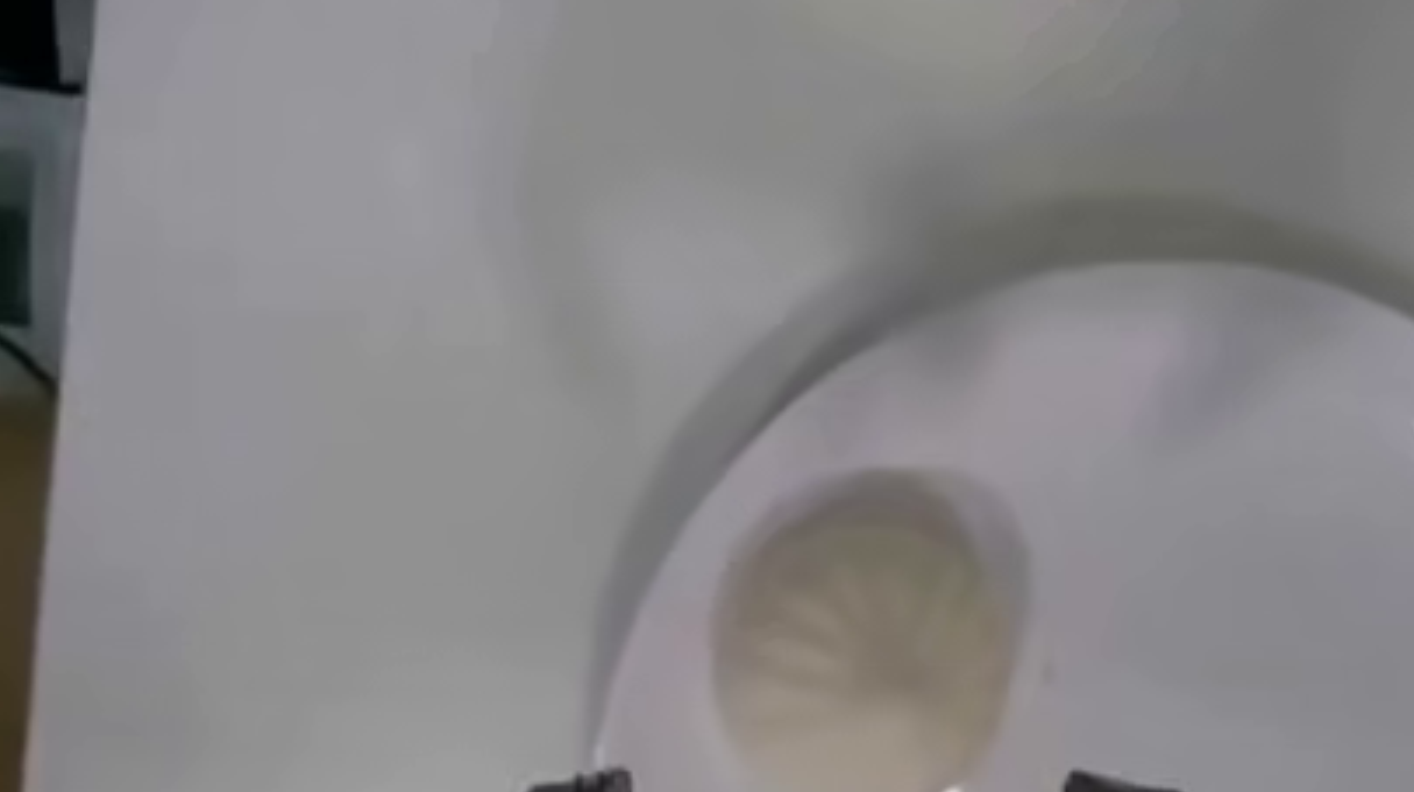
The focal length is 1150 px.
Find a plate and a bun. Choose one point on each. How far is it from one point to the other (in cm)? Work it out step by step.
Plate: at (1349, 580), depth: about 33.3 cm
Bun: at (867, 643), depth: about 32.0 cm
Difference in the image plane: about 14.3 cm
Depth difference = 33.3 - 32.0 = 1.3 cm
Straight-line distance = sqrt(difference in the image plane^2 + depth difference^2) = sqrt(14.3^2 + 1.3^2) = 14.4 cm
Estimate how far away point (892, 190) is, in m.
0.328
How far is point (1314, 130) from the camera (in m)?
0.333
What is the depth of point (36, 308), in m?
0.807
